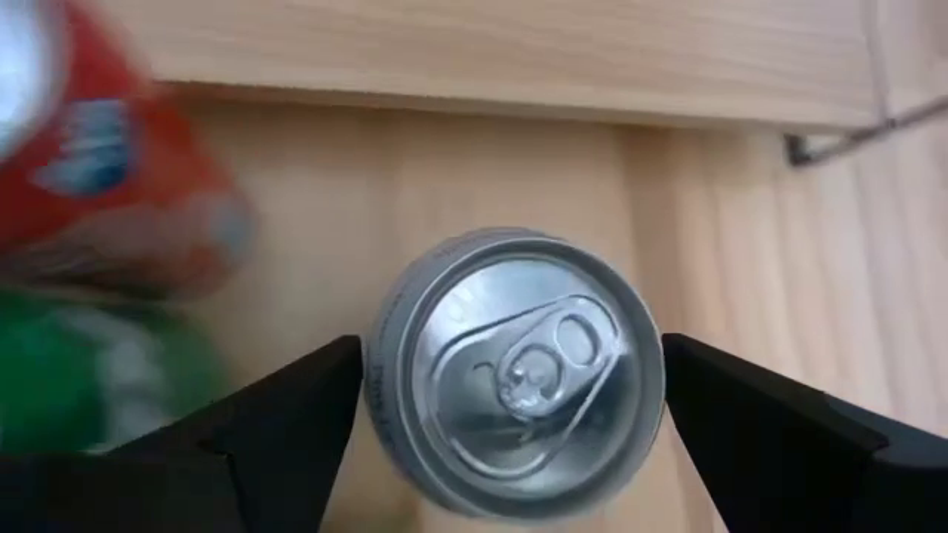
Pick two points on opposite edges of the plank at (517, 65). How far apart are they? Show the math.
Physical span: about 31.2 cm
Edge pixels: (153, 65), (870, 65)
Apparent span = 870 - 153 = 717 px
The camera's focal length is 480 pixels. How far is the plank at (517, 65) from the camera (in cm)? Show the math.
Depth = focal length * physical span / apparent span = 480 * 31.2 / 717 = 20.9 cm
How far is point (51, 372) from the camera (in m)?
0.086
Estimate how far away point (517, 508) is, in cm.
9.8
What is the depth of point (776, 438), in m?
0.071
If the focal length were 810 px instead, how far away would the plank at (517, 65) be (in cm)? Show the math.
Depth = focal length * physical span / apparent span = 810 * 31.2 / 717 = 35.2 cm
